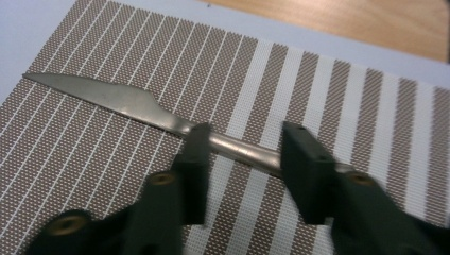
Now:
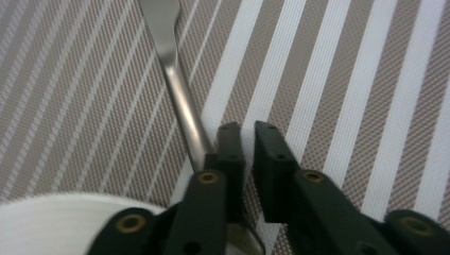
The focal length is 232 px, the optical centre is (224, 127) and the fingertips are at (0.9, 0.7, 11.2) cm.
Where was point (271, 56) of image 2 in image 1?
[275, 105]
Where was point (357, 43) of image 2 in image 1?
[340, 100]
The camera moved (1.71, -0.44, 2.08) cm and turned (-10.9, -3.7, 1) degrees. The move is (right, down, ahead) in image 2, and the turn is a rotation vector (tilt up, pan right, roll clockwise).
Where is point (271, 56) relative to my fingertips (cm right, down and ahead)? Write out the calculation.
In image 1: (275, 105)
Lens distortion: small
With the camera's turn undone = (275, 105) rotated by (10.9, 3.7, -1) degrees = (292, 57)
Disparity in x = 292 - 271 = 21 px
Pixels from centre = 292 - 224 = 68 px
Depth = (focal length · move right - pixels from centre · move ahead) / disparity = (232 · 1.71 - 68 · 2.08) / 21 = (396.72 - 141.44) / 21 = 255.28 / 21 = 12.2 cm
Right of the camera = (x - centre x) · depth / focal length = (271 - 224) · 12.2 / 232 = 2.5 cm
Down from the camera = (y - centre y) · depth / focal length = (56 - 127) · 12.2 / 232 = -3.7 cm
From the fingertips = (right, down, depth) - fingertips = (2.5, -3.7, 12.2) - (0.9, 0.7, 11.2) = (1.6, -4.4, 1.0) cm
Between the fingers? no
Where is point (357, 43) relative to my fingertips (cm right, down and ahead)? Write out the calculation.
In image 1: (340, 100)
Lens distortion: small
With the camera's turn undone = (340, 100) rotated by (10.9, 3.7, -1) degrees = (364, 49)
Disparity in x = 364 - 357 = 7 px, too small to triangulate
Estimated depth ≈ 12.5 cm
Right of the camera = (x - centre x) · depth / focal length = (357 - 224) · 12.5 / 232 = 7.2 cm
Down from the camera = (y - centre y) · depth / focal length = (43 - 127) · 12.5 / 232 = -4.5 cm
From the fingertips = (right, down, depth) - fingertips = (7.2, -4.5, 12.5) - (0.9, 0.7, 11.2) = (6.3, -5.2, 1.3) cm
Between the fingers? no
